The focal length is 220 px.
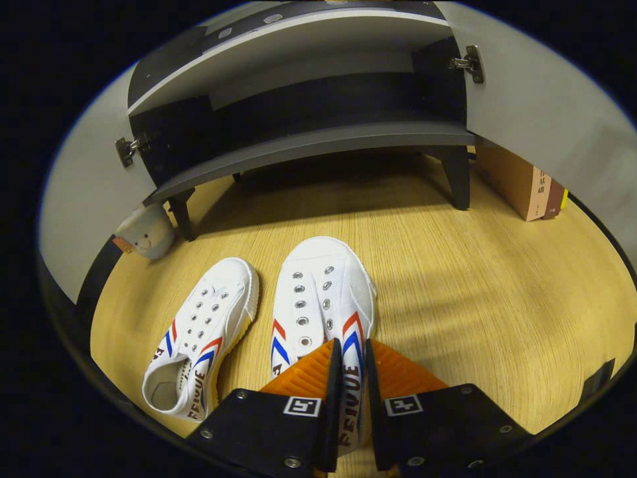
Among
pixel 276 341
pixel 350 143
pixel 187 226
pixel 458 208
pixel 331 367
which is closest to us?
pixel 331 367

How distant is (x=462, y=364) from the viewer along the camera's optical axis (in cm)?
10.9

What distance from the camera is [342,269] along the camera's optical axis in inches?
6.48

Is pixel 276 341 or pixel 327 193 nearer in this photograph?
pixel 276 341

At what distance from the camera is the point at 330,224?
27.6 centimetres

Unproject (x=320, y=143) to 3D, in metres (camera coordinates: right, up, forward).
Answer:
(-0.001, 0.102, 0.184)

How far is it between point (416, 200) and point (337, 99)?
0.297m

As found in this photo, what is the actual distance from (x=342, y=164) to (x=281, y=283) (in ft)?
1.083

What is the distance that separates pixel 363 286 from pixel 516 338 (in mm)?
153

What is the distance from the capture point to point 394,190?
0.977 feet

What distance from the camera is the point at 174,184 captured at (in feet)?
0.789

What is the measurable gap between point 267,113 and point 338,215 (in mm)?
321

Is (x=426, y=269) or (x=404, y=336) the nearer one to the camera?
(x=404, y=336)

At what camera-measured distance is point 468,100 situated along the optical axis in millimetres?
129

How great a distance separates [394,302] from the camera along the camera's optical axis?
0.173 meters

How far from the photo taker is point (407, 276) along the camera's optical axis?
189mm

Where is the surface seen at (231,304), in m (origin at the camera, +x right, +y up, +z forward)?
(-0.081, -0.065, 0.173)

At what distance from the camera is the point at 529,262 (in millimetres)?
145

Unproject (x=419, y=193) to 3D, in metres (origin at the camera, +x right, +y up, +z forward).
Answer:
(0.145, 0.077, 0.280)

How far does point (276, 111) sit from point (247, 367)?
1.610ft

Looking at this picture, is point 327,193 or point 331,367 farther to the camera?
point 327,193

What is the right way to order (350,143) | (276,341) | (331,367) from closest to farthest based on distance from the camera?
(331,367) < (276,341) < (350,143)

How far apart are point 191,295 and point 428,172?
0.409m
